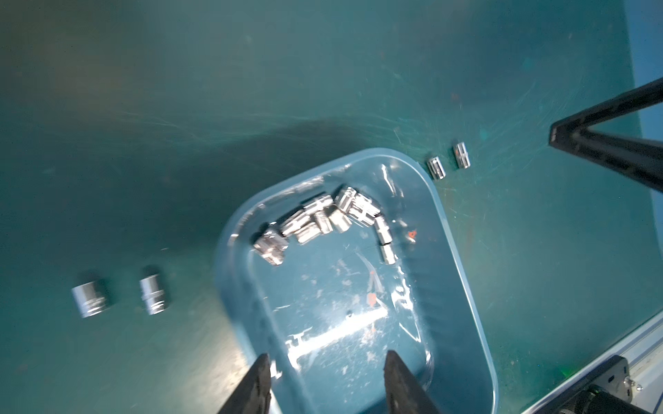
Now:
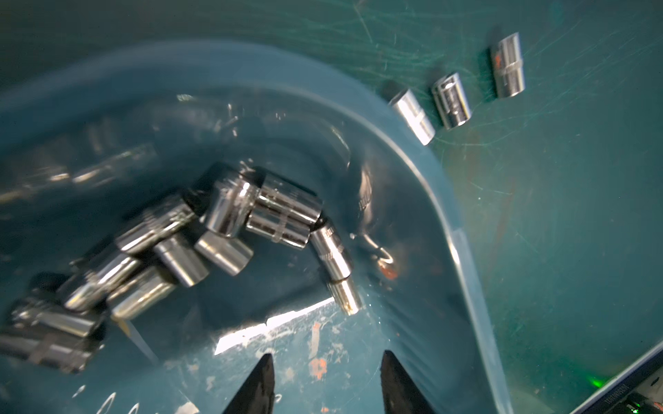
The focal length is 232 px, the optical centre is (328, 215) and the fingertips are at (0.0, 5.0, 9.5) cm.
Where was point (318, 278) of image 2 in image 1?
[375, 242]
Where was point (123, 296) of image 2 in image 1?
[302, 233]
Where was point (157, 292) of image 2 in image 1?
[315, 233]
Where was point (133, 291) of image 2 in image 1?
[306, 231]
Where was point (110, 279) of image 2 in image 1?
[299, 224]
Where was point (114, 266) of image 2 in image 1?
[301, 219]
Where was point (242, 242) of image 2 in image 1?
[347, 217]
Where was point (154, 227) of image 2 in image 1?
[318, 204]
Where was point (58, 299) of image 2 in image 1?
[280, 229]
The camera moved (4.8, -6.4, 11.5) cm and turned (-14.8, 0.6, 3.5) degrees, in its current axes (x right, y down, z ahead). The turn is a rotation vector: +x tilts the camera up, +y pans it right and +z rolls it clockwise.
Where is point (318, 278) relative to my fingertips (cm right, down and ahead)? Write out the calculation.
Same point in image 1: (375, 242)
Lens distortion: small
With the camera's turn undone = (375, 242) rotated by (14.8, -0.6, -3.5) degrees = (372, 179)
Shift in y = 179 − 278 = -99 px
Pixels from centre = 179 − 215 = -36 px
Depth = (focal length × move down − pixels from centre × move ahead) ÷ shift = (232 × (-6.4) − (-36) × 11.5) ÷ (-99) = (-1484.8 − (-414)) ÷ (-99) = -1070.8 ÷ (-99) = 10.8 cm
Right of the camera ≈ -0.5 cm
Down from the camera ≈ 2.7 cm
From the fingertips = (right, down, depth) − fingertips = (-0.5, 2.7, 10.8) − (0.0, 5.0, 9.5) = (-0.5, -2.3, 1.3) cm
If I closed now, would that point be between the fingertips? no
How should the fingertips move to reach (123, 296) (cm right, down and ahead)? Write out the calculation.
Same point in image 1: (302, 233)
Lens distortion: small
With the camera's turn undone = (302, 233) rotated by (14.8, -0.6, -3.5) degrees = (298, 174)
Shift in x = 298 − 123 = 175 px
Pixels from centre = 298 − 328 = -30 px
Depth = (focal length × move right − pixels from centre × move ahead) ÷ shift = (232 × 4.8 − (-30) × 11.5) ÷ 175 = (1113.6 − (-345)) ÷ 175 = 1458.6 ÷ 175 = 8.3 cm
Right of the camera ≈ -7.4 cm
Down from the camera ≈ 2.7 cm
From the fingertips = (right, down, depth) − fingertips = (-7.4, 2.7, 8.3) − (0.0, 5.0, 9.5) = (-7.4, -2.3, -1.2) cm
If I closed now, would that point be between the fingertips? no
